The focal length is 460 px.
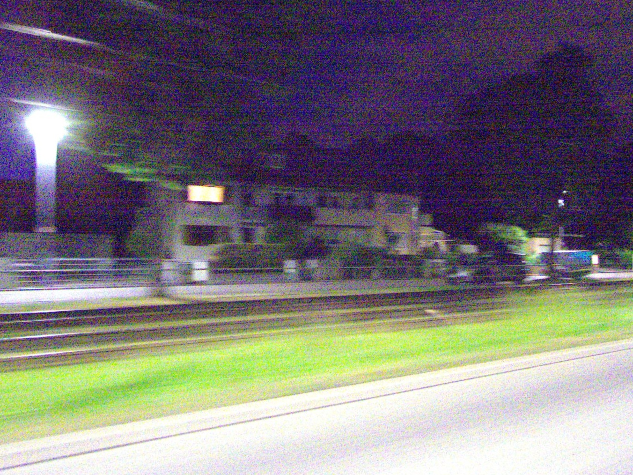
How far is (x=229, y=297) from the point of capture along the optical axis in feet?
41.7

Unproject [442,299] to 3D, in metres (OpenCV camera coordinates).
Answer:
(3.70, 1.75, 13.62)

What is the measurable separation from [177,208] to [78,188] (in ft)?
148

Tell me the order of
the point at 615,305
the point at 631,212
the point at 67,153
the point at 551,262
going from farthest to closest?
1. the point at 67,153
2. the point at 631,212
3. the point at 551,262
4. the point at 615,305

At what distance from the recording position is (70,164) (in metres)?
64.4

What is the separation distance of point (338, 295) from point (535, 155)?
13.9m

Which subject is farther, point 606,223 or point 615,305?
point 606,223

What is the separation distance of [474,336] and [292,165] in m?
28.9

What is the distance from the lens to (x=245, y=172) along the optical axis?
103 feet

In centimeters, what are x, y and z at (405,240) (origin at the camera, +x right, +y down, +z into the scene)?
(722, 21, 3772)

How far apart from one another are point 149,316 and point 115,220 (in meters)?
65.8

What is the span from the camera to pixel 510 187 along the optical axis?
23001 mm

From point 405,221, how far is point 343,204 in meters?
6.14

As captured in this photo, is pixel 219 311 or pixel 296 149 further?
pixel 296 149

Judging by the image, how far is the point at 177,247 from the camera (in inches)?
1157

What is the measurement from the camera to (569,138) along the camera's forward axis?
21798 millimetres

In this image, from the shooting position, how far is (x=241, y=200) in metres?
31.1

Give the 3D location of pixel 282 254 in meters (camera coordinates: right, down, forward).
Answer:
(-1.75, 0.84, 23.49)

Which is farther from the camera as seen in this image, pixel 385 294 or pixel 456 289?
pixel 456 289

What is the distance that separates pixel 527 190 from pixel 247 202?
56.7 ft

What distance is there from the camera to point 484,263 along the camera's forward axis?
21553 millimetres

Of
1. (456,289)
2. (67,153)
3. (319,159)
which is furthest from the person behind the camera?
(67,153)

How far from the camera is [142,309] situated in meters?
11.4
